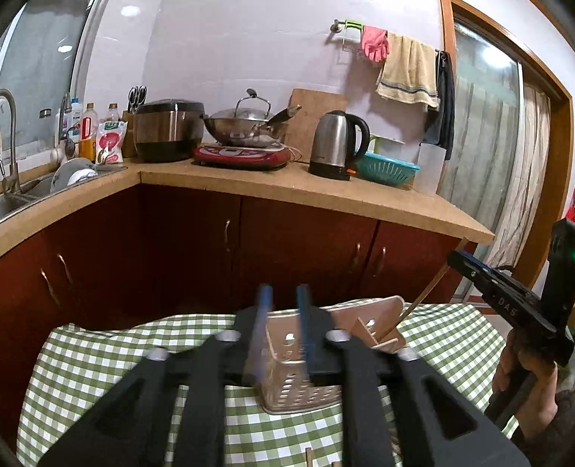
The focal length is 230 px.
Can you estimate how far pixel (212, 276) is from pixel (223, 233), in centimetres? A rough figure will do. About 17 centimetres
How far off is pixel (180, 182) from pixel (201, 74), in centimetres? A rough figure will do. About 79 centimetres
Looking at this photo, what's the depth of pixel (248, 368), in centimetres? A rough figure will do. About 6 centimetres
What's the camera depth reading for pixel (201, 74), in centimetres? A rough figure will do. About 94 centimetres
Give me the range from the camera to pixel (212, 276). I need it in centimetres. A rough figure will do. About 71 centimetres
